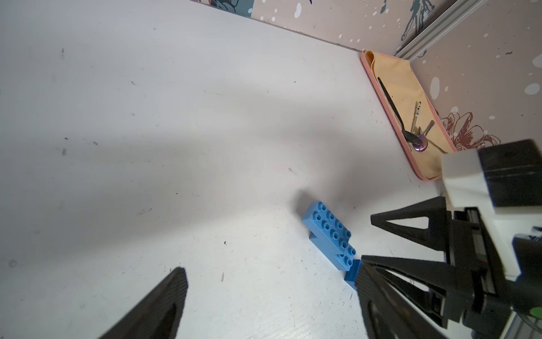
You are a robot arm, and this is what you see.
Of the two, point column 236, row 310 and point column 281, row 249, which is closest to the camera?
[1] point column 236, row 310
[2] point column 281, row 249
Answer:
1
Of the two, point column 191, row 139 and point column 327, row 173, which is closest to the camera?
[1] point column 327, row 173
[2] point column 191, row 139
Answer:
2
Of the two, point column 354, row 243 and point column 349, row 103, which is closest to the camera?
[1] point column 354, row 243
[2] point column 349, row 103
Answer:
1
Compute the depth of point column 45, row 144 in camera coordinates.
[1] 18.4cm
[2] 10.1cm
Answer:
1
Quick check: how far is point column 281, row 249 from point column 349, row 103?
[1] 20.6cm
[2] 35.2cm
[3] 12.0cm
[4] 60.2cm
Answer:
2
